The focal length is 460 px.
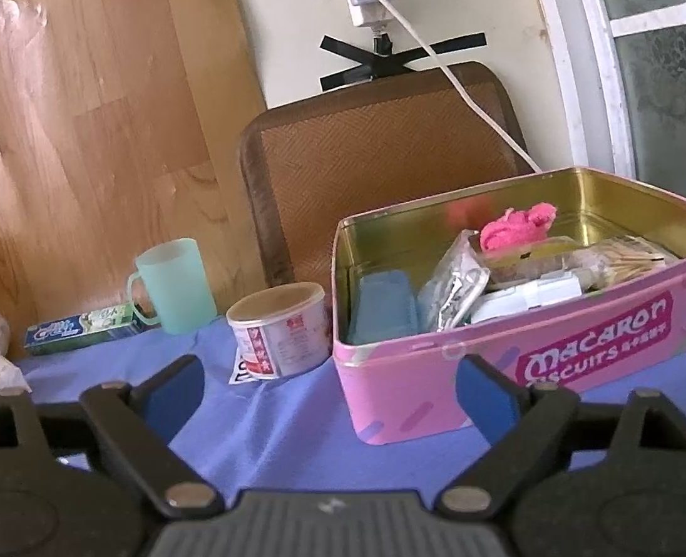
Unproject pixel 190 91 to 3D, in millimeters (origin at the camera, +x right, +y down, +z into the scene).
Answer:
(-197, -240, 543)

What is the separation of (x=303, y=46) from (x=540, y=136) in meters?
0.351

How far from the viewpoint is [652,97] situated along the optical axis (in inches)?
17.68

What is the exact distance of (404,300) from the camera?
0.367m

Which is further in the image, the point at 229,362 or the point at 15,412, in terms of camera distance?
the point at 229,362

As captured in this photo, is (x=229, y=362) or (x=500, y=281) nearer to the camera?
(x=500, y=281)

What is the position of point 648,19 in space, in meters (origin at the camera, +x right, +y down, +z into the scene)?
(0.364, -0.296, 0.396)

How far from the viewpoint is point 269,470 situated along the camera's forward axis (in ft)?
0.844

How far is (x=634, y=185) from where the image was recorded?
386mm

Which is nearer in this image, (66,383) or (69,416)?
(69,416)

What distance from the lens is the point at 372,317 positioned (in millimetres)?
352

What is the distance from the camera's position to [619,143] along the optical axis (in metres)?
0.539

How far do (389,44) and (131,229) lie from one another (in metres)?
0.431

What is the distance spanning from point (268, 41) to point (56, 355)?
0.515 meters

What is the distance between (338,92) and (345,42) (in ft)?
0.230

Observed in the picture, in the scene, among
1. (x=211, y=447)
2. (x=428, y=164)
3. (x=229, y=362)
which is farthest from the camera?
(x=428, y=164)

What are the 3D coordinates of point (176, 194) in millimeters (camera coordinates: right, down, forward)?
(-225, -112, 591)

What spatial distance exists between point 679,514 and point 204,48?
0.622 meters

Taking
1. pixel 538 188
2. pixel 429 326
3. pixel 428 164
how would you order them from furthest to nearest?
pixel 428 164
pixel 538 188
pixel 429 326

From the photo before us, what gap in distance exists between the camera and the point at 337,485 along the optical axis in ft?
0.787

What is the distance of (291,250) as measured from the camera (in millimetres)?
586

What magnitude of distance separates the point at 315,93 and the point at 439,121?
0.533ft

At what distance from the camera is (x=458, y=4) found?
0.536 m
